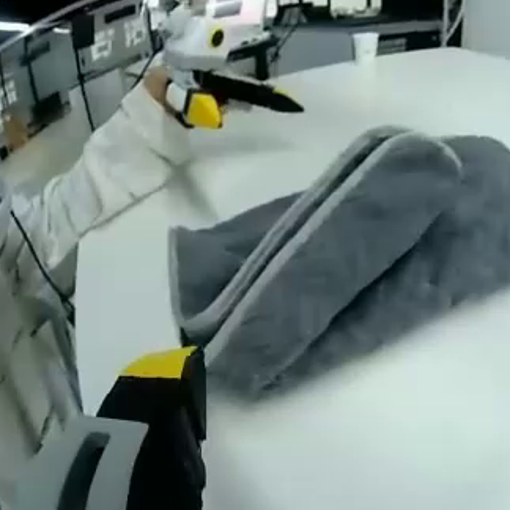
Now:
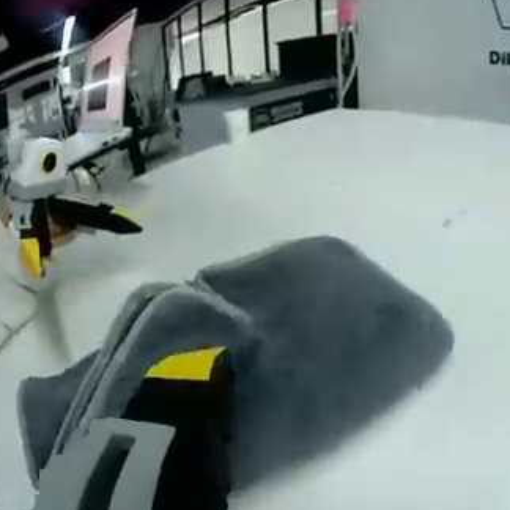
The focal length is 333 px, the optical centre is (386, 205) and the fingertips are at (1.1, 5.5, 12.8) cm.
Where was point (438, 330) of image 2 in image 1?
out of view
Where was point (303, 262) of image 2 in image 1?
[478, 149]
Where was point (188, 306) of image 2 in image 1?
[422, 146]
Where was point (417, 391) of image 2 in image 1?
out of view
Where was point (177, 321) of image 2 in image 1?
[412, 158]
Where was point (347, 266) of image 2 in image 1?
out of view
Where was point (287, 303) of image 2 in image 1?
[478, 173]
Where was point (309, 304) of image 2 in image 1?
[488, 176]
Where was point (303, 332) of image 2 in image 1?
[489, 193]
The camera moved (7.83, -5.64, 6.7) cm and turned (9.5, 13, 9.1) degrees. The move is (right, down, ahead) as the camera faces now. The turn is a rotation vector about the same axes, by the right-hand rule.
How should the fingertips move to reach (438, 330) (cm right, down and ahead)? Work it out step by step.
Match in image 1: out of view, so can't triangulate
Estimated depth ≈ 22.7 cm
Right of the camera ≈ 3.7 cm
Down from the camera ≈ 9.0 cm
Offset = (right, down, depth) − fingertips = (3.7, 9.0, 22.7) − (1.1, 5.5, 12.8) = (2.6, 3.5, 9.9) cm
Would closing now pinch that exact spot? no
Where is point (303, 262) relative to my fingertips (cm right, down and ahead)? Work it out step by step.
Match in image 1: (478, 149)
Lens distortion: small
Without the rotation = (478, 149) rotated by (-9.5, -13, -9.1) degrees = (394, 198)
Parallax in x = 394 − 303 = 91 px
Pixels from centre = 394 − 386 = 8 px
Depth = (focal length × move right − pixels from centre × move ahead) ÷ parallax = (333 × 7.83 − 8 × 6.7) ÷ 91 = (2607.39 − 53.6) ÷ 91 = 2553.79 ÷ 91 = 28.1 cm
Right of the camera ≈ -7.2 cm
Down from the camera ≈ 4.9 cm
Offset = (right, down, depth) − fingertips = (-7.2, 4.9, 28.1) − (1.1, 5.5, 12.8) = (-8.3, -0.6, 15.3) cm
Would closing now pinch that exact spot? no
